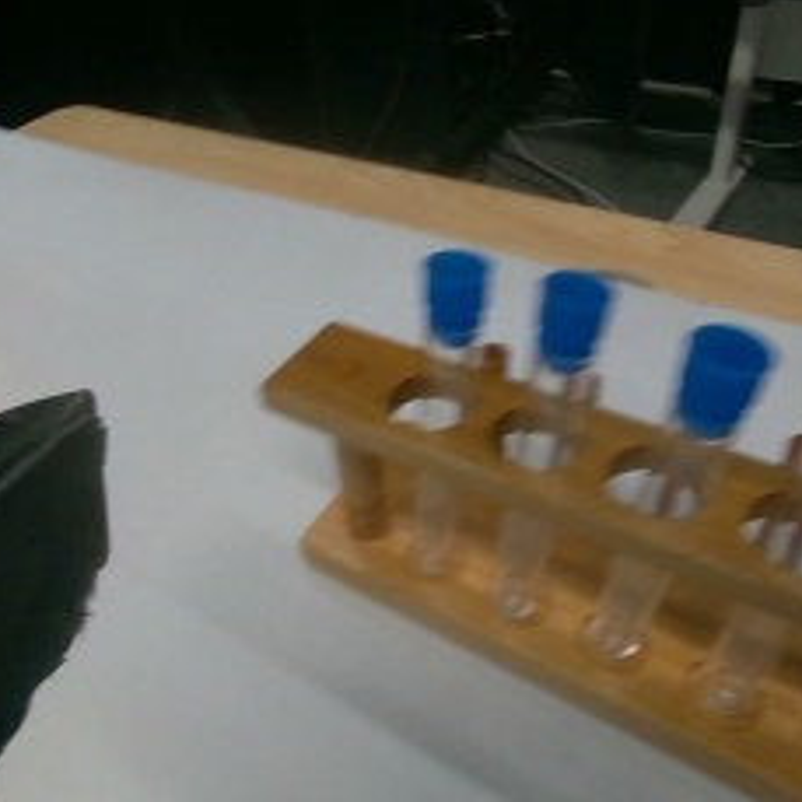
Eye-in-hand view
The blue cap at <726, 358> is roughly 1.3 cm across.
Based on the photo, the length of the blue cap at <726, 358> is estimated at 2.2 cm.
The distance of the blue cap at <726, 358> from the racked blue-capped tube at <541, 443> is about 5.3 cm.
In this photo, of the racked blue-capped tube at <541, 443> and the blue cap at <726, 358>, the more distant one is the racked blue-capped tube.
